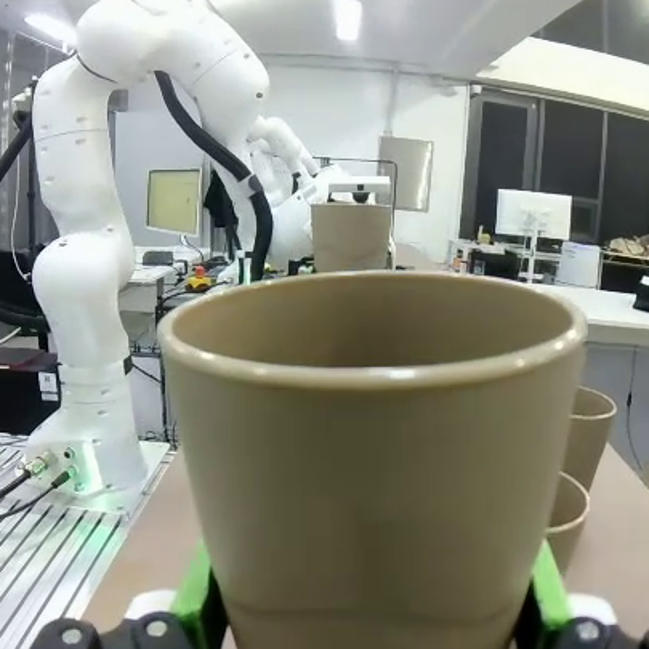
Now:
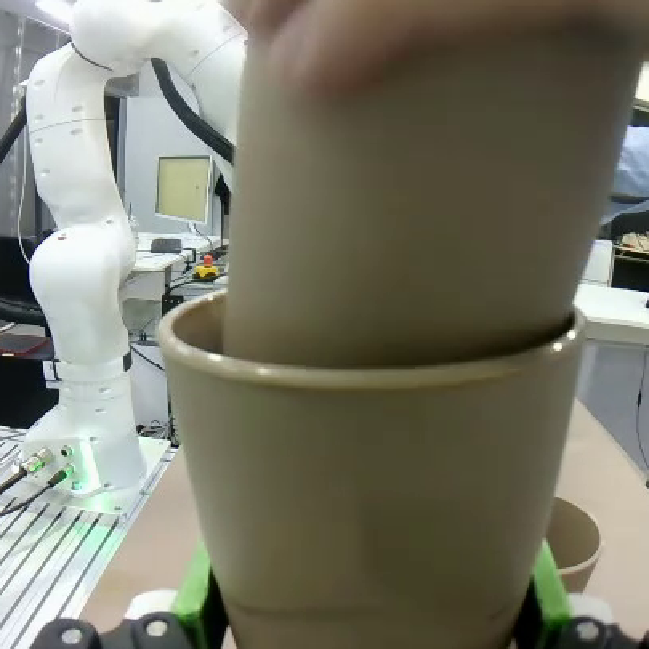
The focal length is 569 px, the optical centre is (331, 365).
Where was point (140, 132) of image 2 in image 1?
[129, 146]
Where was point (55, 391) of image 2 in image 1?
[51, 400]
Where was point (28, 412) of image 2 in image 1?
[25, 422]
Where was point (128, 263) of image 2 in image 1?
[128, 270]
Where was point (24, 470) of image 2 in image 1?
[28, 472]
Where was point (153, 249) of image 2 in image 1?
[144, 261]
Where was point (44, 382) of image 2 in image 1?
[39, 393]
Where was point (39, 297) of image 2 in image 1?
[41, 301]
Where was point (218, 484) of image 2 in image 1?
on the gripper
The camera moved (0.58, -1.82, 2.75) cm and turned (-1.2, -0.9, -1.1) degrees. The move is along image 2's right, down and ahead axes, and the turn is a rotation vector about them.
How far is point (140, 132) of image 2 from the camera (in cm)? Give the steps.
Match in image 1: (129, 146)
Lens distortion: too large to triangulate
Depth by eye ≈ 498.6 cm
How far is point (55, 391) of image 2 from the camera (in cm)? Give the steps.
Match in image 1: (51, 400)
Lens distortion: too large to triangulate
Depth by eye ≈ 212.7 cm
